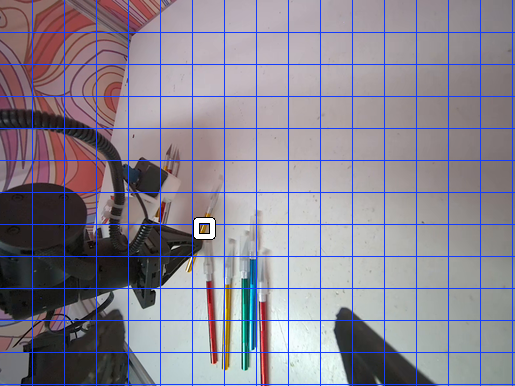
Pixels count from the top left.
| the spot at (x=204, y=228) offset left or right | Left by 4 centimetres |
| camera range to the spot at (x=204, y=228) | 33 centimetres |
